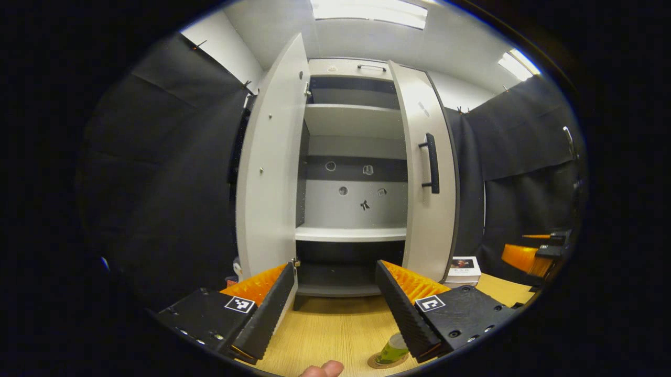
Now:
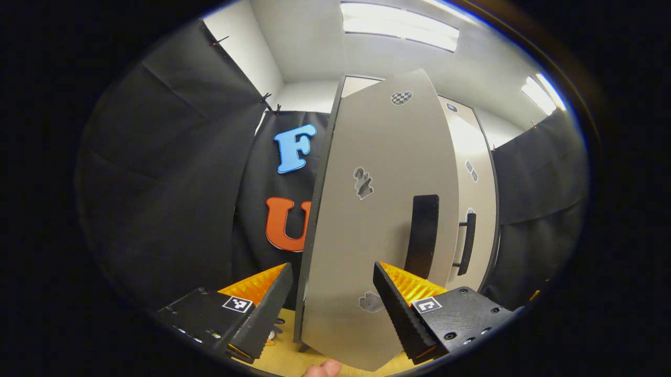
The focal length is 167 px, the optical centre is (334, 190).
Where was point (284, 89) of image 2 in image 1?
[263, 75]
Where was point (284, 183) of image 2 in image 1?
hidden
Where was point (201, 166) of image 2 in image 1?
[197, 149]
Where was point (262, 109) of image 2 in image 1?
[244, 95]
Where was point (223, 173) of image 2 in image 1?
[216, 152]
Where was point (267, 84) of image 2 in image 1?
[246, 73]
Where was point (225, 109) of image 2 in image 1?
[211, 100]
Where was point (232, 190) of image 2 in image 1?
[225, 167]
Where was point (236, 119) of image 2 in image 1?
[222, 107]
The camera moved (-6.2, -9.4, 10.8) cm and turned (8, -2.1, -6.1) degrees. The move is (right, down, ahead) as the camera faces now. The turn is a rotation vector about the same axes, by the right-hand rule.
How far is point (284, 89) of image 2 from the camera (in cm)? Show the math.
In image 1: (263, 75)
Lens distortion: too large to triangulate
Depth by eye ≈ 154.4 cm
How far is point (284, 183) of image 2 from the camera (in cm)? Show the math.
In image 1: hidden, so can't triangulate
Depth by eye ≈ 84.8 cm
